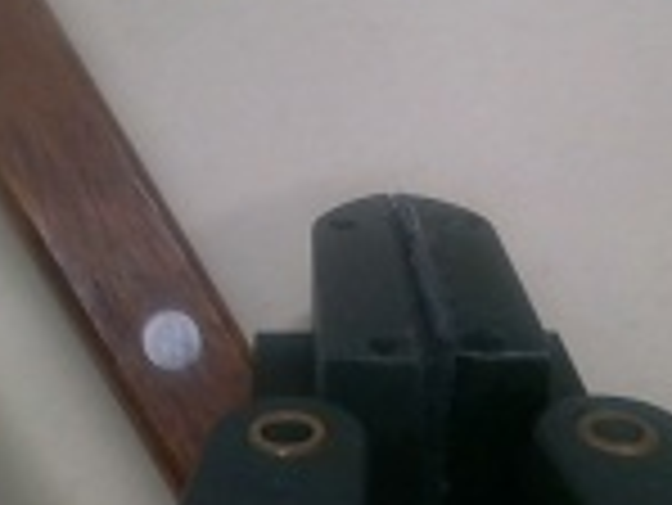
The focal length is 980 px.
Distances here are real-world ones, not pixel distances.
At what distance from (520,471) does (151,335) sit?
0.04m

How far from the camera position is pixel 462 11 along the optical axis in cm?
13.1

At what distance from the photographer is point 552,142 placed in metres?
0.13

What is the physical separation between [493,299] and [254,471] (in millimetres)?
28

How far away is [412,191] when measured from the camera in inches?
4.81

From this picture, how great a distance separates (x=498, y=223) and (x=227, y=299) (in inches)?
1.38

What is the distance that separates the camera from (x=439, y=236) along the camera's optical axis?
0.312 feet

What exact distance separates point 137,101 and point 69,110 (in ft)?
0.04

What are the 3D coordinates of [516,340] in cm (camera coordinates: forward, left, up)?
(8.1, -1.5, -0.7)

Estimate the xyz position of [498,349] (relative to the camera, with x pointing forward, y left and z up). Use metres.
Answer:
(0.080, -0.013, -0.008)

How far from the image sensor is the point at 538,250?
123mm

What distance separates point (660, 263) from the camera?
0.12 metres

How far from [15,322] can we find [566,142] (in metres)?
0.07

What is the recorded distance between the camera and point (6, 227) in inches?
4.43

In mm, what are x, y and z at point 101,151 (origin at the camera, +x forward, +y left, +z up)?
(109, 26, 11)

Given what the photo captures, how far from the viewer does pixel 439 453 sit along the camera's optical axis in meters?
0.08

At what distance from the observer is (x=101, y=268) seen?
0.10 meters
